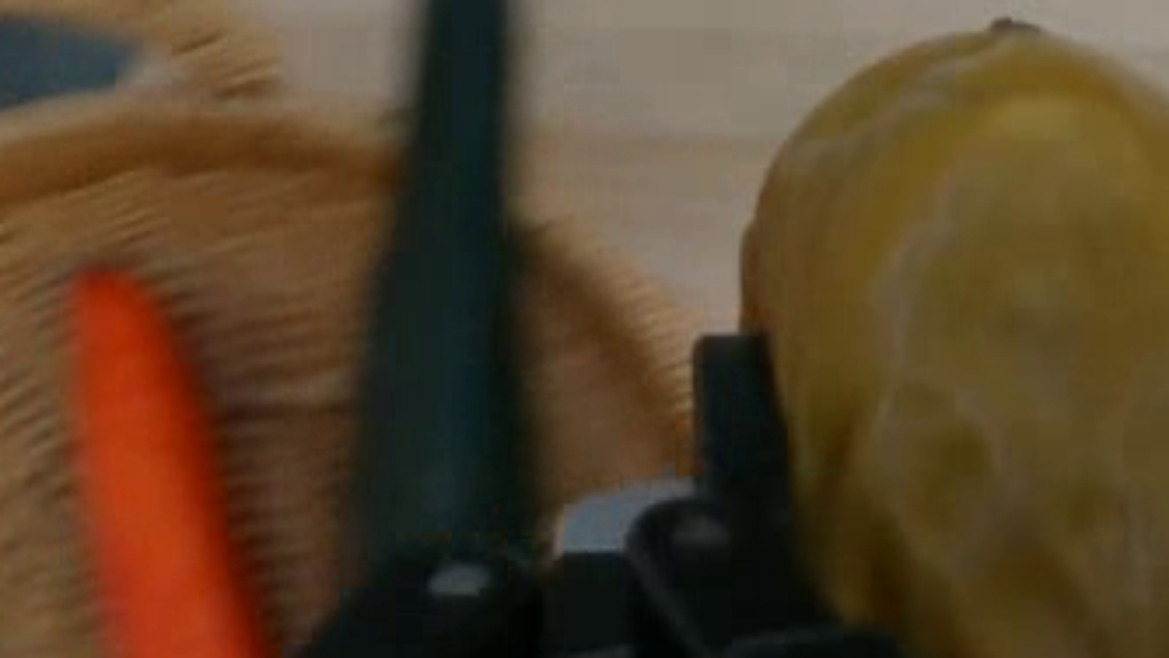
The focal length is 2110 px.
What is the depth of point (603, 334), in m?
0.378
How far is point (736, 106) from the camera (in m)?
0.466
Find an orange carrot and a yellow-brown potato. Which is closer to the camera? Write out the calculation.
Orange carrot: pixel (155, 523), depth: about 41.1 cm
Yellow-brown potato: pixel (1023, 379), depth: about 15.4 cm
Compare the depths: 15.4 < 41.1
Closer to the camera: yellow-brown potato
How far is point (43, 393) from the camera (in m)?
0.446
